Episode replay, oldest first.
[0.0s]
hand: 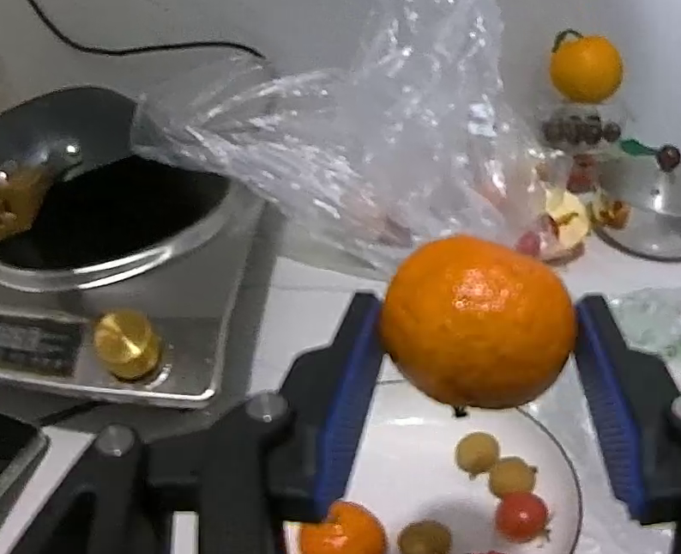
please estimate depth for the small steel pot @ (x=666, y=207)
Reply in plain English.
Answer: Approximately 18.2 inches.
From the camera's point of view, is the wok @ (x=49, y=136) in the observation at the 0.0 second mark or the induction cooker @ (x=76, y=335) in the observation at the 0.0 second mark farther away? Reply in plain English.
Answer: The wok is more distant.
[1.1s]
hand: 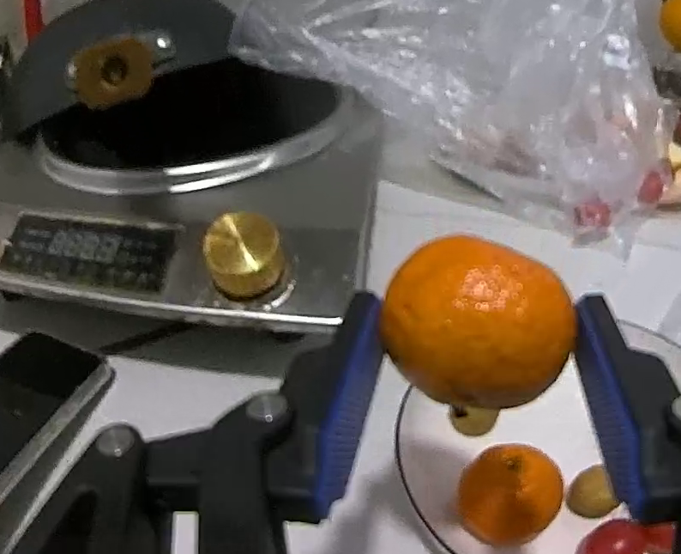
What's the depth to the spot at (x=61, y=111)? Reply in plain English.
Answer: Maybe 14.4 inches.
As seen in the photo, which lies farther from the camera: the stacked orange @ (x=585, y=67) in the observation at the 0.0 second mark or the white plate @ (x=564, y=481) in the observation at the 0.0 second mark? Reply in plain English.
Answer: My answer is the stacked orange.
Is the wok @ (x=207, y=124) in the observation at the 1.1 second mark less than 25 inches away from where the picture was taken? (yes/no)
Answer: Yes
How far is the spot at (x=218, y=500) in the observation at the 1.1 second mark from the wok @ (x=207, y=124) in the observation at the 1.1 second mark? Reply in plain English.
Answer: My estimate is 12.6 inches.
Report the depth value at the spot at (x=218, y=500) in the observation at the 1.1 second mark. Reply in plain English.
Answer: 2.7 inches or so.
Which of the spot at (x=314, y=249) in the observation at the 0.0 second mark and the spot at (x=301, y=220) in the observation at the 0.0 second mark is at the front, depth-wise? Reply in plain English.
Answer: The spot at (x=301, y=220) in the observation at the 0.0 second mark is closer.
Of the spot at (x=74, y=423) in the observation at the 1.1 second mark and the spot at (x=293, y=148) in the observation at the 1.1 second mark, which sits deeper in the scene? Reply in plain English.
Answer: That's the spot at (x=293, y=148) in the observation at the 1.1 second mark.
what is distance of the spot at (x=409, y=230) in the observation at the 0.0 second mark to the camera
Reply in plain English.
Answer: 18.3 inches, roughly.
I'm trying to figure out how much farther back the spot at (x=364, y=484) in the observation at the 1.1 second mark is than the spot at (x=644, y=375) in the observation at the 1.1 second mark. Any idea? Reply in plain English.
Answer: 6.3 inches farther.
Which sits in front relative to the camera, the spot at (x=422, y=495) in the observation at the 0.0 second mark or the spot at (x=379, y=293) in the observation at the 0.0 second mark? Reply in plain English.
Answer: The spot at (x=422, y=495) in the observation at the 0.0 second mark is closest.
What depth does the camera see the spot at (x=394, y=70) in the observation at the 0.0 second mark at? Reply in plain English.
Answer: 14.3 inches, roughly.
